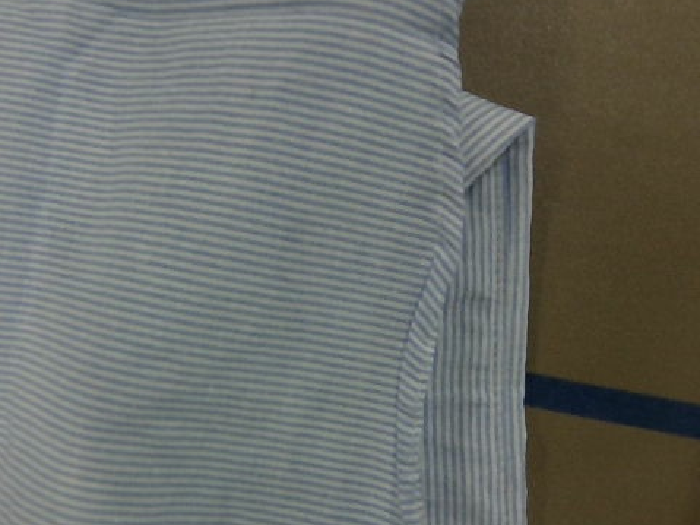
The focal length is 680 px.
What is the true 3D distance from pixel 183,326 to the stray strip seen at 497,408? Round it. 9 centimeters
I want to know how far pixel 363,95 is from the camera. Round it. 18 centimeters
how far pixel 363,95 from pixel 259,208
Round it. 4 centimeters
From the camera, how far is the stray strip seen at 497,408? Round it. 19 centimeters
